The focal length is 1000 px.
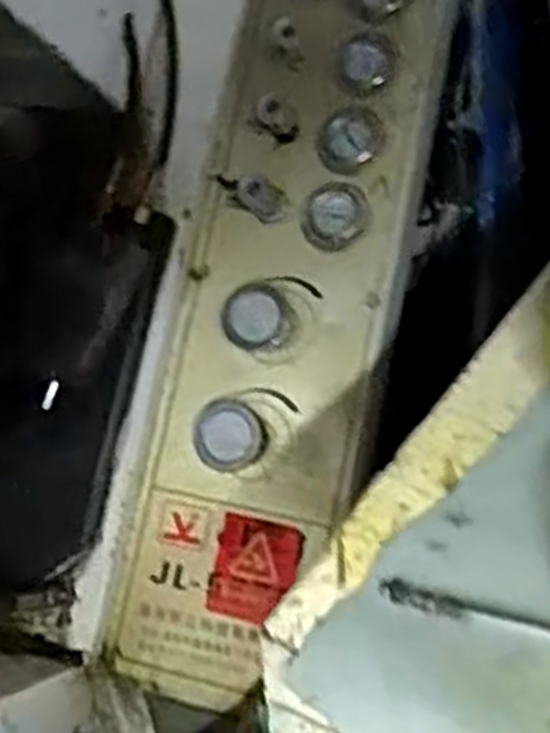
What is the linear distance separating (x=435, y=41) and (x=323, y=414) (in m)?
0.335

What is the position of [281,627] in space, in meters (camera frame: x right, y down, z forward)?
(0.003, 0.099, 0.390)

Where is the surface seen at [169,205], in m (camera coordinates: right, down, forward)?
(-0.093, -0.142, 0.872)

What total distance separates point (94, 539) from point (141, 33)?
0.442 m

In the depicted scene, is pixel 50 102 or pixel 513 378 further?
pixel 50 102

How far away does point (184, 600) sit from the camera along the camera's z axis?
2.785ft

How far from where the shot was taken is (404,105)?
2.770ft

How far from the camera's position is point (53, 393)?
824mm

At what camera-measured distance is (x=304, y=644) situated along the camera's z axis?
15.12 inches

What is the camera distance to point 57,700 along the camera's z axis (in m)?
0.802

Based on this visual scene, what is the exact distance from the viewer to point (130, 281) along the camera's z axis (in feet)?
2.608

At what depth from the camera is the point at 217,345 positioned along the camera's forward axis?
0.854 meters

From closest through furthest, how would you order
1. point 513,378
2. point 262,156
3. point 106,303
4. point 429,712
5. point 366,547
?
point 429,712
point 366,547
point 513,378
point 106,303
point 262,156

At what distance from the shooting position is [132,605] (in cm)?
85.4

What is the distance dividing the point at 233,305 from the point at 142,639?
28.5 cm

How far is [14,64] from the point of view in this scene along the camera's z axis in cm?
77.9

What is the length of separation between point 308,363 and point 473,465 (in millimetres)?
407

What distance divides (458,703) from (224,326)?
517 mm

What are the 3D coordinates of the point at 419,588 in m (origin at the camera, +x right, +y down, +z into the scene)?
(0.056, 0.086, 0.397)

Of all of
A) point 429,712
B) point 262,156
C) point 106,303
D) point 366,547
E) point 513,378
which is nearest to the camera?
point 429,712

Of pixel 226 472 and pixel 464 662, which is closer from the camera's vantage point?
pixel 464 662

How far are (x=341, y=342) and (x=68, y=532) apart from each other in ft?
0.921

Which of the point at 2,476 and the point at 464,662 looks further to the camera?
the point at 2,476
